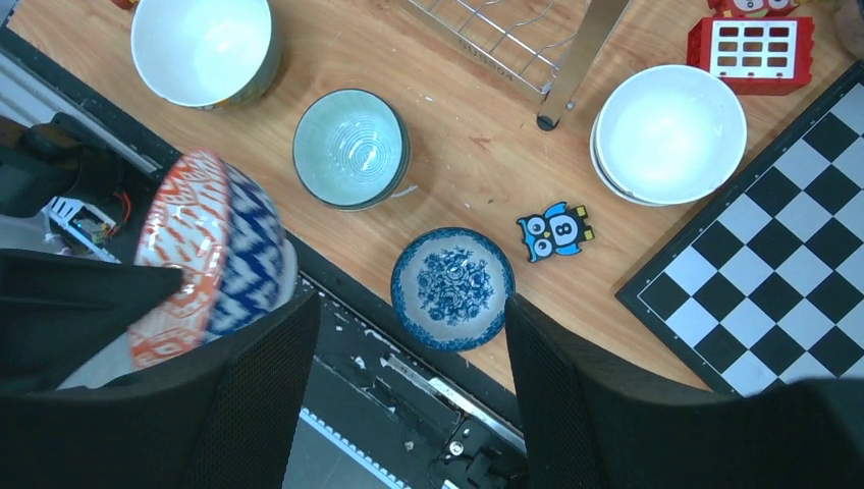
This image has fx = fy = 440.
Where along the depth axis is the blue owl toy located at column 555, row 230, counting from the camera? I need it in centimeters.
I'd say 44.5 centimeters.
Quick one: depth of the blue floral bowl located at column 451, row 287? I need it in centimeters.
Close to 46.5 centimeters.
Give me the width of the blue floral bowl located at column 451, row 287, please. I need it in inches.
4.6 inches, roughly.
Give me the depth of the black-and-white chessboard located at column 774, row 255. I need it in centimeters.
Around 41.5 centimeters.
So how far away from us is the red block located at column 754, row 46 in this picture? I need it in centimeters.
Maybe 41.1 centimeters.
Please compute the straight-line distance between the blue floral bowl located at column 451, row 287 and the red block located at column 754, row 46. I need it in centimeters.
It comes to 37.2 centimeters.
